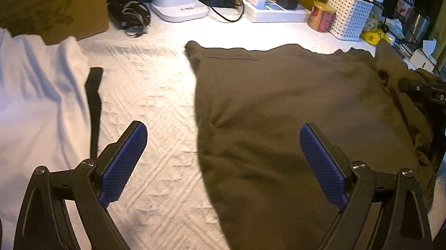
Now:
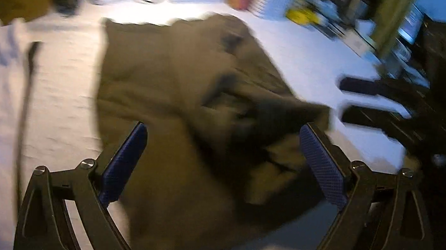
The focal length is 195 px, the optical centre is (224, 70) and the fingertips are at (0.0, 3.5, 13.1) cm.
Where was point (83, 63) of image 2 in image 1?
[166, 100]
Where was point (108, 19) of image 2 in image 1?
[194, 42]
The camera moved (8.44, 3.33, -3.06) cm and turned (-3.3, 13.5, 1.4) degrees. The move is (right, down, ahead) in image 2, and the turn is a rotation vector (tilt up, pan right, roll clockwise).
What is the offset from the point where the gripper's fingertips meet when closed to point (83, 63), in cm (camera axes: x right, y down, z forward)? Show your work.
Same point in image 1: (166, 100)
Lens distortion: too large to triangulate
Estimated depth ≈ 21.2 cm
Right of the camera ≈ -18.8 cm
Down from the camera ≈ -1.0 cm
From the fingertips = (right, down, depth) - fingertips = (-18.8, -1.0, 21.2) - (0.0, 3.5, 13.1) = (-18.8, -4.5, 8.1) cm
Is that point where the fingertips would close? no
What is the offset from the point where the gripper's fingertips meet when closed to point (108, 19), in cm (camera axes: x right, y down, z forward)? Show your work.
Same point in image 1: (194, 42)
Lens distortion: too large to triangulate
Estimated depth ≈ 27.5 cm
Right of the camera ≈ -19.2 cm
Down from the camera ≈ -8.5 cm
From the fingertips = (right, down, depth) - fingertips = (-19.2, -8.5, 27.5) - (0.0, 3.5, 13.1) = (-19.2, -12.0, 14.4) cm
Is that point where the fingertips would close? no
